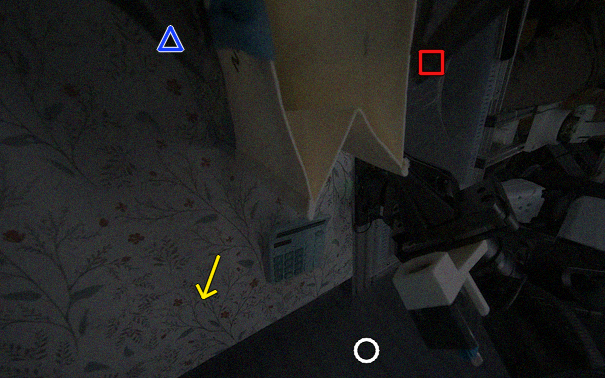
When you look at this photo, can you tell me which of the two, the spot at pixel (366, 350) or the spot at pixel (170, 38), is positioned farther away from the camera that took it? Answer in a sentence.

In this photo, of the spot at pixel (366, 350) and the spot at pixel (170, 38), the more distant one is the spot at pixel (366, 350).

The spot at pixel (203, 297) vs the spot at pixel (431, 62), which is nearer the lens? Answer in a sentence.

When the spot at pixel (203, 297) and the spot at pixel (431, 62) are compared by distance to the camera, the closer is the spot at pixel (431, 62).

